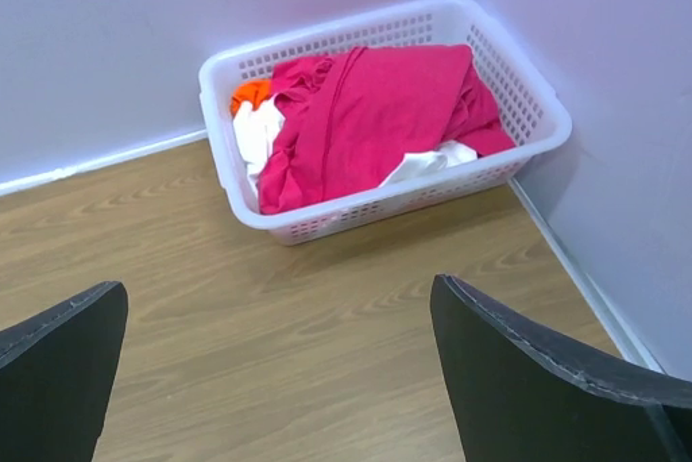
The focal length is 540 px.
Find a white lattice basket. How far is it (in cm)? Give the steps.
Location: (394, 203)
Endpoints: (215, 161), (534, 67)
Size in the image = √((534 − 215)² + (161 − 67)²) = 333 px
True size ≈ 35.4 cm
Depth = focal length × true size / size in the image = 540 × 35.4 / 333 = 57.4 cm
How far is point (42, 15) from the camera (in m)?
0.545
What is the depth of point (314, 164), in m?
0.560
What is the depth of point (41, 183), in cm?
68.7
